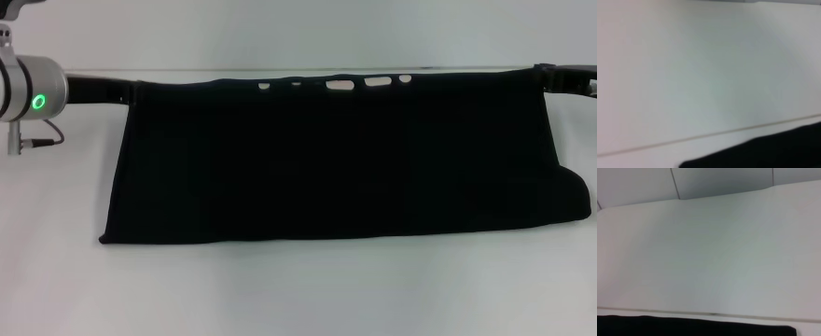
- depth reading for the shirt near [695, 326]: 33.1 cm
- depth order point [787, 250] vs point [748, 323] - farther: Point [787, 250]
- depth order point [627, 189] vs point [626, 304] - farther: Point [627, 189]
